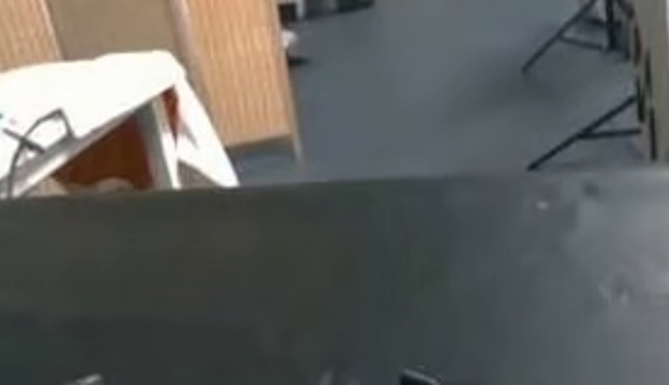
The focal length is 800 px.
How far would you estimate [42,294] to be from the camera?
590mm

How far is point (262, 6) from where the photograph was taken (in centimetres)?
272.6

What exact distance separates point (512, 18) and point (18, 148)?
11.247 feet

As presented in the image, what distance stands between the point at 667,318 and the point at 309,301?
20.1 centimetres

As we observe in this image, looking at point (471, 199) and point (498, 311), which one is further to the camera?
point (471, 199)

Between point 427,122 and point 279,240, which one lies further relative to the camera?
point 427,122

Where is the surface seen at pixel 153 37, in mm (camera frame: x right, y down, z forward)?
(-546, -466, 2356)

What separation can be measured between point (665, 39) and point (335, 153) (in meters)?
1.754

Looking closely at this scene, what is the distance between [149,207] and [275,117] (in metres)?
2.250

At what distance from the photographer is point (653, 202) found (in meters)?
0.546

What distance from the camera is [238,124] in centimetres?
290.5

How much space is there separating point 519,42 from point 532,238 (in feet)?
10.956

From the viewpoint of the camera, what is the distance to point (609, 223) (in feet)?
1.742

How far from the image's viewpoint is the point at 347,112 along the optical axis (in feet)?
10.875

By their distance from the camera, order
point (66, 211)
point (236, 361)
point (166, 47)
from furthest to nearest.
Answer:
1. point (166, 47)
2. point (66, 211)
3. point (236, 361)

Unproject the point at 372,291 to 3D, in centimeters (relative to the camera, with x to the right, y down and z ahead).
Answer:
(2.2, 6.3, 51.1)

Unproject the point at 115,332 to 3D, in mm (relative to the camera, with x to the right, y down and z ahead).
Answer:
(-147, 94, 519)

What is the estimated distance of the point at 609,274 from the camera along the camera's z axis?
1.579 feet

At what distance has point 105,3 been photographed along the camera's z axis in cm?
236.7

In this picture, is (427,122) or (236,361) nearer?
(236,361)

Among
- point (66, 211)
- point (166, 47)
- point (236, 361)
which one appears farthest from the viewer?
point (166, 47)

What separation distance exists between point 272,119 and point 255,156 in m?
0.182

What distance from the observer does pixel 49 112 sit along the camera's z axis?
1062 mm
